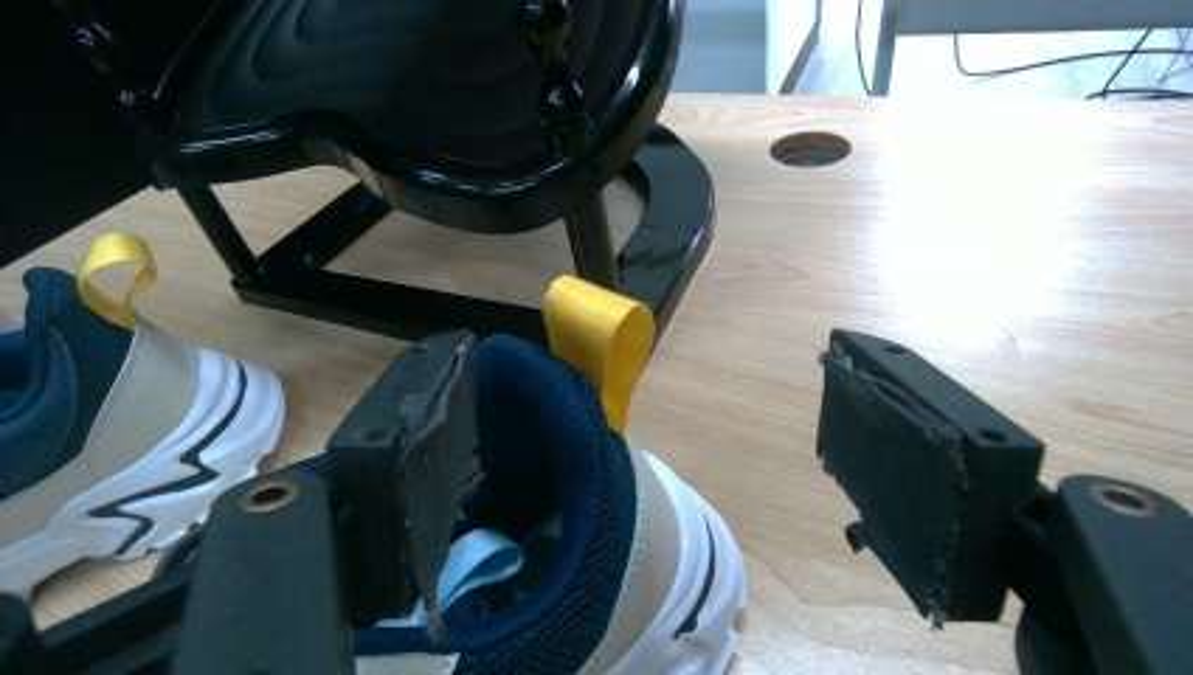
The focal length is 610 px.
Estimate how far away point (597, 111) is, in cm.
20.3
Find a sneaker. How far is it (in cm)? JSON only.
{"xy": [139, 414], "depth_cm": 22.3}
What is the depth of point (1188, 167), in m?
0.312
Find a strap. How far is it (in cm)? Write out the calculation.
Pixel: (116, 248)
Edge pixels: (99, 313), (135, 236)
Apparent span = √((135 − 99)² + (313 − 236)²) = 85 px
Real span ≈ 3.0 cm
Depth = focal length × real span / apparent span = 610 × 3.0 / 85 = 21.5 cm
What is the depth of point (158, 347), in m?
0.233
